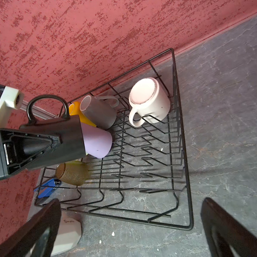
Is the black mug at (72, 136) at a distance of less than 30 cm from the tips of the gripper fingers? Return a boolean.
true
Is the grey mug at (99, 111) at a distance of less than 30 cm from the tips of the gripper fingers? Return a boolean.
false
